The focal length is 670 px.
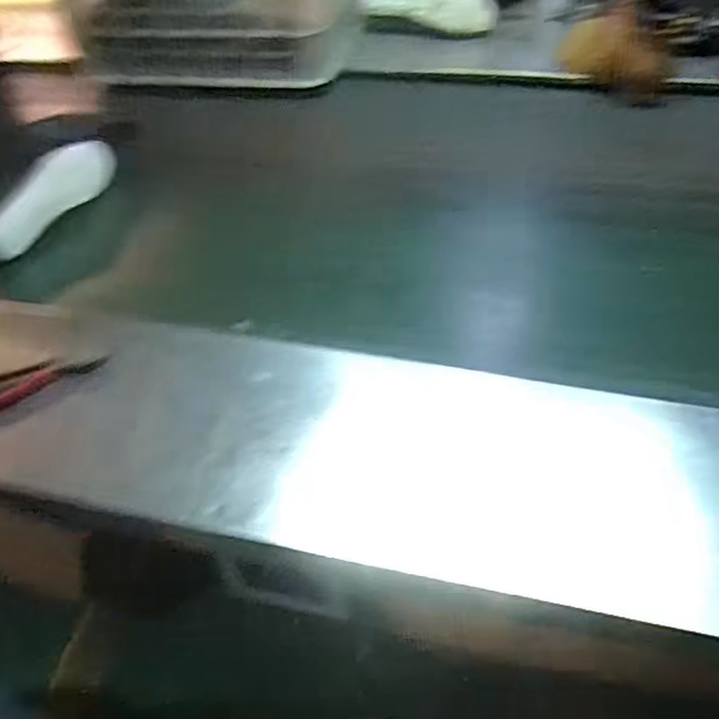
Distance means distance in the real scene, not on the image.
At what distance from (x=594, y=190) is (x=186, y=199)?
2.768 ft

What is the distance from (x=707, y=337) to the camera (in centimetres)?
121.5

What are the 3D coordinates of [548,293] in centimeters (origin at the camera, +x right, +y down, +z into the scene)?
(39.6, -13.9, 143.3)

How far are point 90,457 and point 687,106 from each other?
3.644 ft

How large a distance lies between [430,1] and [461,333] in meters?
0.676

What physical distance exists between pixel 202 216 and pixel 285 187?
0.194 meters

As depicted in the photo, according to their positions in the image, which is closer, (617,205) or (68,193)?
(68,193)

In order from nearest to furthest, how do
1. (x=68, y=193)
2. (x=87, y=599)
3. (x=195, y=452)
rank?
(x=195, y=452), (x=68, y=193), (x=87, y=599)

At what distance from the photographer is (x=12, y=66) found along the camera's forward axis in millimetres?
1471

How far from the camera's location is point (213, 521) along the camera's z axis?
0.632 meters

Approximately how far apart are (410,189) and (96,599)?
105.0 cm

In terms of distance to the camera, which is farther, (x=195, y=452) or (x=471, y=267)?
(x=471, y=267)

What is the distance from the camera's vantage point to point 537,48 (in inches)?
53.26

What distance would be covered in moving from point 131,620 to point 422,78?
47.72 inches

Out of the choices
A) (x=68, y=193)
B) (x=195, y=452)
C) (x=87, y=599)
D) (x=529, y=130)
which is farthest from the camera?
(x=529, y=130)

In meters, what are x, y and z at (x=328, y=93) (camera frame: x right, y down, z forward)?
(-0.065, -0.553, 1.413)

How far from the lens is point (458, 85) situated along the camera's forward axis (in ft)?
4.587

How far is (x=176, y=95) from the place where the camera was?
1.370 metres

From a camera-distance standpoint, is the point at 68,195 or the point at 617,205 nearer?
the point at 68,195

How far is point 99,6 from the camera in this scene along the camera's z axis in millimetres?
1261

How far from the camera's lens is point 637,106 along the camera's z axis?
1.242m

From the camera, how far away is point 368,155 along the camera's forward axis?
1.469 m

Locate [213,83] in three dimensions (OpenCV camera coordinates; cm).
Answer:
(-29.3, -55.1, 134.7)
